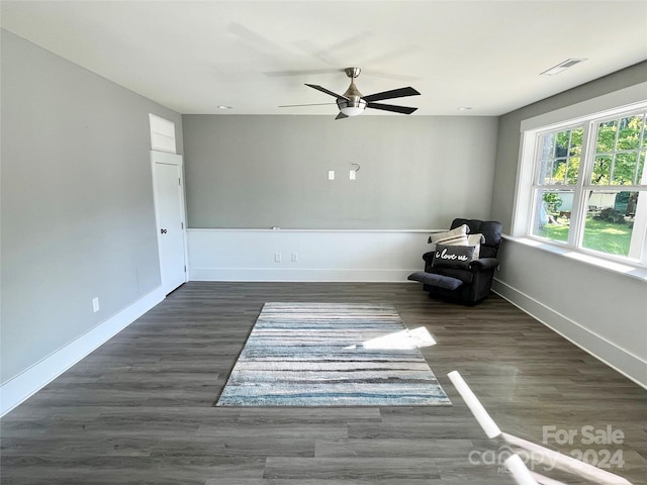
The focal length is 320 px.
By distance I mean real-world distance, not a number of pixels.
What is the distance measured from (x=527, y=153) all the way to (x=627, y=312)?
2297 mm

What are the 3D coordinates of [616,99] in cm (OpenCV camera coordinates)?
(252, -123, 276)

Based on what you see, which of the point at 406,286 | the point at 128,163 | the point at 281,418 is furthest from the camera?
the point at 406,286

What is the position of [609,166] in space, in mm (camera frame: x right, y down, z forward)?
(2697, -721, 3021)

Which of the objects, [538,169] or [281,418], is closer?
[281,418]

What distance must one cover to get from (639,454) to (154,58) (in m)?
4.20

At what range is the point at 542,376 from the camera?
2555 millimetres

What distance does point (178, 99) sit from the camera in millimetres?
3859

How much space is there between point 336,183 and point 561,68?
2.94 meters

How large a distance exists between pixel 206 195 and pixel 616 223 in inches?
195

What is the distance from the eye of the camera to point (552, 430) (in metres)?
1.98

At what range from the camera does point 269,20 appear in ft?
6.45

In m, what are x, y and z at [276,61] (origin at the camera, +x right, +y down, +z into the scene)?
(-0.38, -1.48, 2.60)

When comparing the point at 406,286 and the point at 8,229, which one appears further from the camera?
the point at 406,286

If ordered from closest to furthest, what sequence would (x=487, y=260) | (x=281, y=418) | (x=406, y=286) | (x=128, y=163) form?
(x=281, y=418) → (x=128, y=163) → (x=487, y=260) → (x=406, y=286)

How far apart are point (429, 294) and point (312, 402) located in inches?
108

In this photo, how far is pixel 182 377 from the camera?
251cm

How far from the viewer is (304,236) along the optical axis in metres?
4.98

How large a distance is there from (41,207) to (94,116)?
1055 millimetres

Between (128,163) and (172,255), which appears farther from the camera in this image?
(172,255)

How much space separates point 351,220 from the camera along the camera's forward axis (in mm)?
5051

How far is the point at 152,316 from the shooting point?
3.68 metres

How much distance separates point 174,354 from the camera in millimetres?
2859
